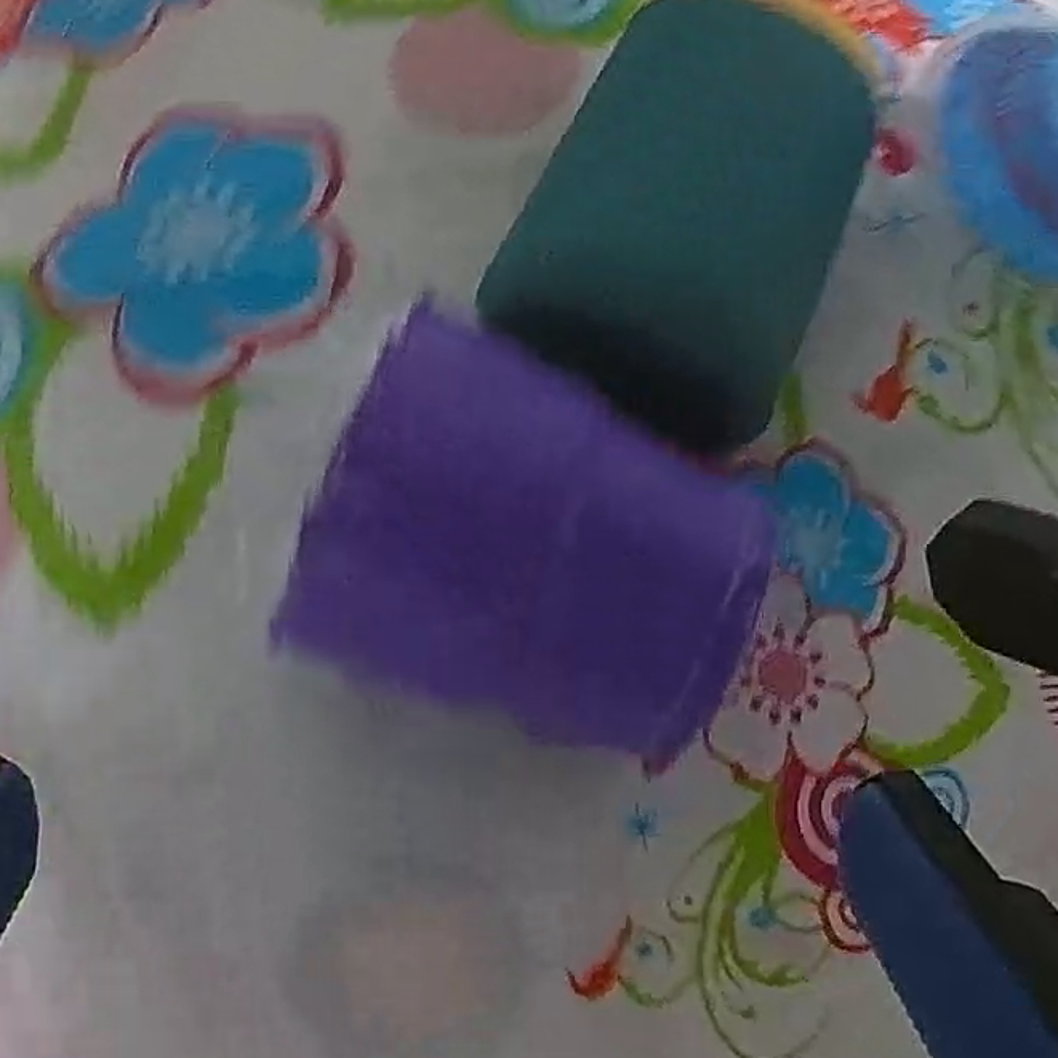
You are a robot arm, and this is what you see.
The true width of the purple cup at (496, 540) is 0.073 metres.
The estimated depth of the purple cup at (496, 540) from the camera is 0.147 metres.
